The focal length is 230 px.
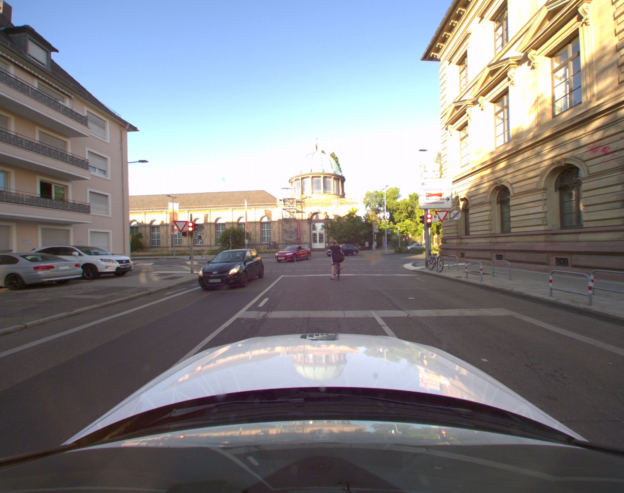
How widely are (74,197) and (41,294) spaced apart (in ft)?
32.9

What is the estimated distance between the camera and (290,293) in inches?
293

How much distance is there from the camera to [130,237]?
19.2 meters

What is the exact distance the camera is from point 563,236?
31.2 feet

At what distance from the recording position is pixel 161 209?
50.2 metres

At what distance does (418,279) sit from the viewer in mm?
10145

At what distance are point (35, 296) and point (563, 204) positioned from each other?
19941 millimetres

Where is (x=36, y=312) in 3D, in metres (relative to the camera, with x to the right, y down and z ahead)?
(-7.16, 1.70, 5.98)

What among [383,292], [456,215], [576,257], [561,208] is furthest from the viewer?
[456,215]

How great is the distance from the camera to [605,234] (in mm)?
7836

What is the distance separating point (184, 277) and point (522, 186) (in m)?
17.3

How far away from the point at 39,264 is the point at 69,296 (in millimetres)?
2914

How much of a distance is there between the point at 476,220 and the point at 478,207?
2.52 feet

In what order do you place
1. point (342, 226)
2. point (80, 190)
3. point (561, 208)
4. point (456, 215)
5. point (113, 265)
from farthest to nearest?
point (342, 226) > point (80, 190) > point (456, 215) > point (113, 265) > point (561, 208)

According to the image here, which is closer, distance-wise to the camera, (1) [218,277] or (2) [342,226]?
(1) [218,277]

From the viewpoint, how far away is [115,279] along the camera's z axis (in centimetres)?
1145

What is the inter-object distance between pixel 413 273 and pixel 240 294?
8850 mm

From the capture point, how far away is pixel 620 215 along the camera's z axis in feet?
24.4

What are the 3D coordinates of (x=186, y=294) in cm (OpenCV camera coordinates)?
(-439, 166, 790)

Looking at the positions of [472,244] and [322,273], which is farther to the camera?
[472,244]

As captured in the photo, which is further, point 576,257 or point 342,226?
point 342,226

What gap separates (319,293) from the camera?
24.7 feet

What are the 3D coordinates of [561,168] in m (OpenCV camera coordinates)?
(10.05, -3.11, 9.58)
